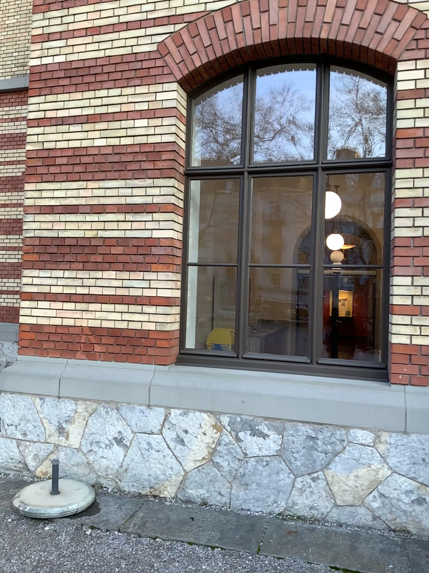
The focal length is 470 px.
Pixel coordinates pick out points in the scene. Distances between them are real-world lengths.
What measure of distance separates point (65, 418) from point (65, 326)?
78 centimetres

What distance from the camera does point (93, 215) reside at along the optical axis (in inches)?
162

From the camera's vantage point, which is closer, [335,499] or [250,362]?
[335,499]

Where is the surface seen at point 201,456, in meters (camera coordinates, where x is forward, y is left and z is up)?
(3.67, 0.10, -1.36)

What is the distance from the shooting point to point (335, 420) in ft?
11.2

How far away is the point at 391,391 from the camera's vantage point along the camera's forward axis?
3.35m

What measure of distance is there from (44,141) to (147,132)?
3.30 feet

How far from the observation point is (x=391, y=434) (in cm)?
329

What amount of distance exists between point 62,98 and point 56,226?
1142 millimetres

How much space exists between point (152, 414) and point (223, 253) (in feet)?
5.29

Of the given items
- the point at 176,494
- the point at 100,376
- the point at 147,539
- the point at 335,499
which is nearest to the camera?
the point at 147,539

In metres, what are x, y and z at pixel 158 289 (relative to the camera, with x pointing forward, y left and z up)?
(3.92, 0.45, -0.07)

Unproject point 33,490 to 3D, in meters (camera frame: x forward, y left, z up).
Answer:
(3.55, 1.35, -1.57)

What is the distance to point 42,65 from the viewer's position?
4.31 metres

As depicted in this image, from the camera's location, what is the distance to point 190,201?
447 cm

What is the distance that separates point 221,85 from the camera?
4.14m

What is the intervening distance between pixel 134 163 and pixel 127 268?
0.89 metres

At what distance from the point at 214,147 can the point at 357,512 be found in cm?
327

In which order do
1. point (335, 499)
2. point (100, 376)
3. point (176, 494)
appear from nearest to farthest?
1. point (335, 499)
2. point (176, 494)
3. point (100, 376)

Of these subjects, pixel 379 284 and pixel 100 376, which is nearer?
pixel 379 284

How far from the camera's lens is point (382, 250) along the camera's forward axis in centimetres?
356

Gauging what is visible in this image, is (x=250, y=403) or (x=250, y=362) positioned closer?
(x=250, y=403)

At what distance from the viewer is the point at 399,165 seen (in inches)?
135
